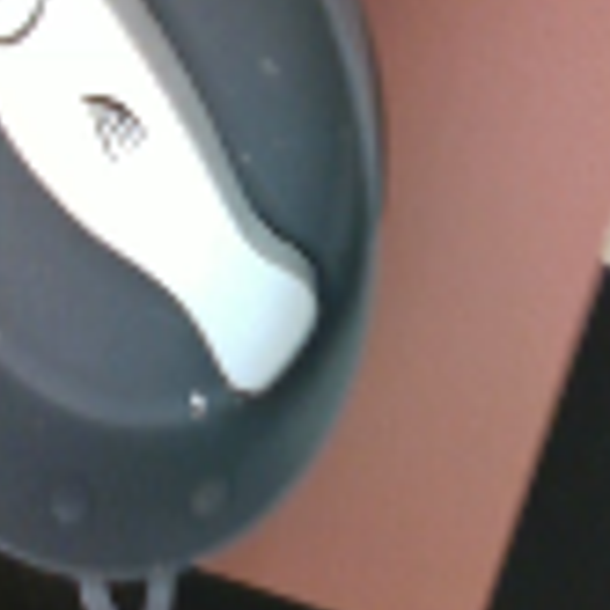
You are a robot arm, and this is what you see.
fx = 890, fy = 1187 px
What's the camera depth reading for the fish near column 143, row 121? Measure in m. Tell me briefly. Close to 0.202m.
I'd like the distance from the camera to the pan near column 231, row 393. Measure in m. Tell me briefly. About 0.229m from the camera.
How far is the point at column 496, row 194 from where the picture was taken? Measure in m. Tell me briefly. Around 0.221m.
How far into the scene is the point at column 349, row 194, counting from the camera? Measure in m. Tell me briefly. About 0.211m.
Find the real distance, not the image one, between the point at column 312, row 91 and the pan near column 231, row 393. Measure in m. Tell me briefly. About 0.061m.
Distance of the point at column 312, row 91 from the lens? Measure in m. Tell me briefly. 0.206m.
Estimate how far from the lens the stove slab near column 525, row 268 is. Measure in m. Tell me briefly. It's 0.226m away.
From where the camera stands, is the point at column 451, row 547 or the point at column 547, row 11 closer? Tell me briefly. The nearer one is the point at column 547, row 11.
